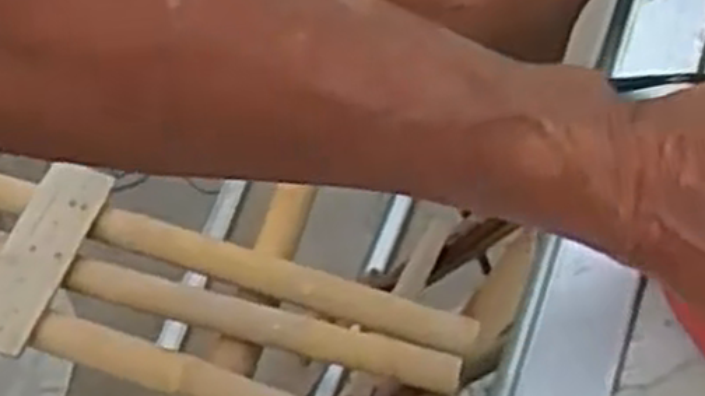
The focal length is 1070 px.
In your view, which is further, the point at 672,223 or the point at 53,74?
the point at 672,223

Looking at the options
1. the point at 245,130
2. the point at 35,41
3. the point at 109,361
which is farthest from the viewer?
the point at 109,361

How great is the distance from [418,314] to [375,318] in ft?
0.21

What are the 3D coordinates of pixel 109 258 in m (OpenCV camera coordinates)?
(-0.385, 0.095, 1.686)

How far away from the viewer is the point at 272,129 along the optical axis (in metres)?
0.28

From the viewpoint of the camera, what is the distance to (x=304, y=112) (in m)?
0.28

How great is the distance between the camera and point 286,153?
0.29 meters

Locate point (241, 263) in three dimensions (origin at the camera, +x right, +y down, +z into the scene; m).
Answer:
(-0.177, 0.102, 1.693)

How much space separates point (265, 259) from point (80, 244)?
0.964ft

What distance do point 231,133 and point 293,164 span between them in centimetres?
2.5

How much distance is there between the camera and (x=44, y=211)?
1.68m

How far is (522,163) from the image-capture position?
11.54 inches

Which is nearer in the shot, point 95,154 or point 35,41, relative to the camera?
point 35,41

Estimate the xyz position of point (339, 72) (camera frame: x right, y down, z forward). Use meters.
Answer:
(-0.004, -0.033, 0.281)

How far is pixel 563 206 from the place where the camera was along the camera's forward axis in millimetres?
304

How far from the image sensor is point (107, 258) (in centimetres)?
168.7

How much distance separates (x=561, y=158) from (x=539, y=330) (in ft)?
0.50

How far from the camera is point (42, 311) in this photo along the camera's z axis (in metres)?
1.64

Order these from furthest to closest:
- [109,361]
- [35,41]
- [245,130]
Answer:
1. [109,361]
2. [245,130]
3. [35,41]

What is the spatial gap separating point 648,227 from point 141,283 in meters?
1.44

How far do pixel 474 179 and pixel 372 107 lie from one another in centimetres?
3.8

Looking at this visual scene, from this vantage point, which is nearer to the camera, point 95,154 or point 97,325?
point 95,154

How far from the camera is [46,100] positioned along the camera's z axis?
266 millimetres
